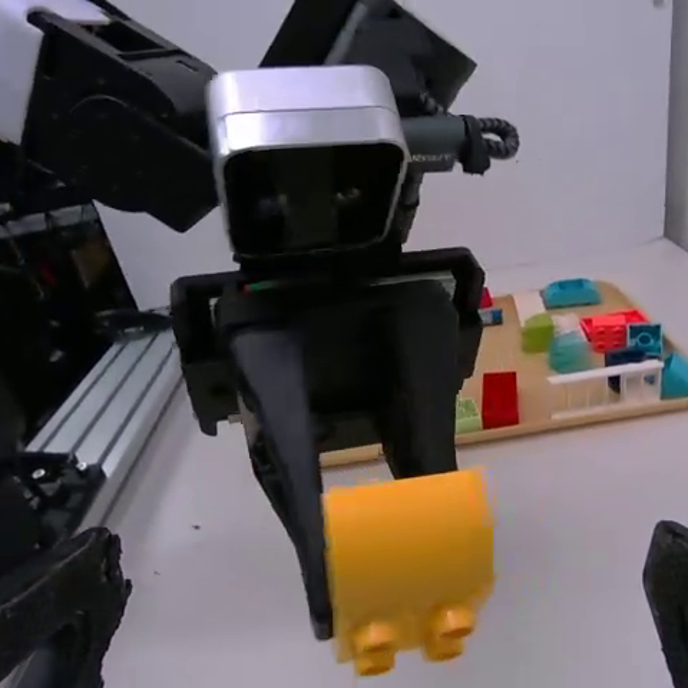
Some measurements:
> Does the block surpass 2 centimetres in width? (yes/no)
yes
> Please tell me the depth of the block as seen from the camera.
around 10.5 centimetres
